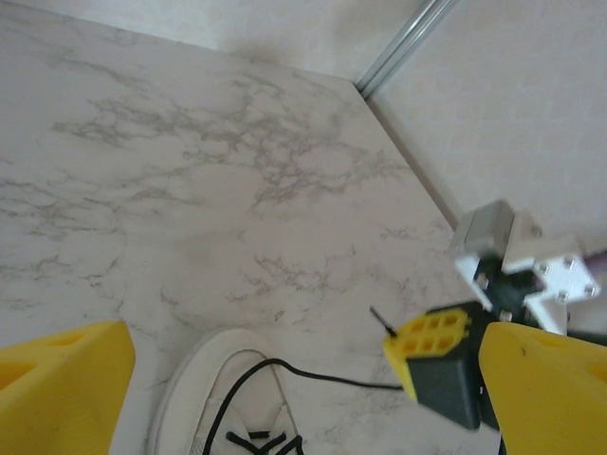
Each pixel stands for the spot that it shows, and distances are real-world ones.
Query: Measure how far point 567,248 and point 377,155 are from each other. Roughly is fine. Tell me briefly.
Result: About 51 centimeters.
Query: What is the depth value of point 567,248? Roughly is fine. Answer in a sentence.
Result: The camera is 14 centimeters from point 567,248.
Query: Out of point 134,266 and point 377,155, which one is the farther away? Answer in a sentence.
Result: The more distant is point 377,155.
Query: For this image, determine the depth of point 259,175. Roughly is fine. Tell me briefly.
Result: 44 centimeters or so.
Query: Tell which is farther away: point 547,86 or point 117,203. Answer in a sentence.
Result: Point 547,86 is further.
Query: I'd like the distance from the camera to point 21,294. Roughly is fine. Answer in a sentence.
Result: That's 24 centimeters.
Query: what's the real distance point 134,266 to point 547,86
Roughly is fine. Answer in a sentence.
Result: I get 63 centimeters.
